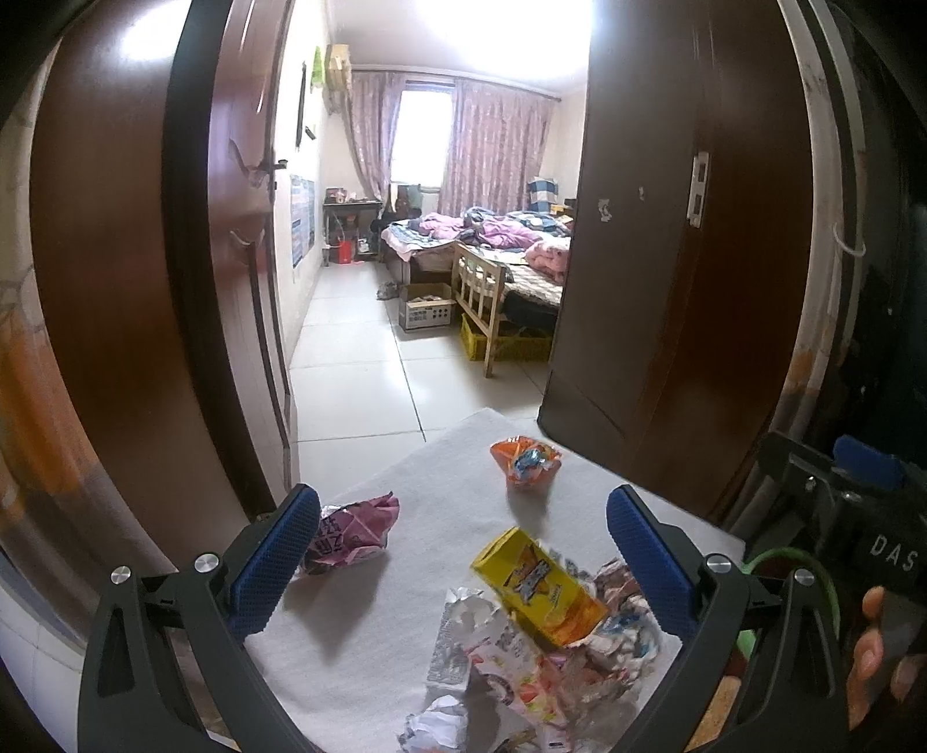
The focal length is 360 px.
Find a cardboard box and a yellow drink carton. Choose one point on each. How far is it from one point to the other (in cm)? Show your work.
Cardboard box: pixel (420, 314), depth ≈ 214.2 cm
Yellow drink carton: pixel (526, 578), depth ≈ 28.2 cm
Gap in the image plane ≈ 69.3 cm
Depth gap = 214.2 - 28.2 = 186.0 cm
Straight-line distance = √(gap in the image plane² + depth gap²) = √(69.3² + 186.0²) = 198.5 cm
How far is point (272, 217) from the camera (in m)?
0.93
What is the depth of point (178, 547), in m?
0.27
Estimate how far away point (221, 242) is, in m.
0.41
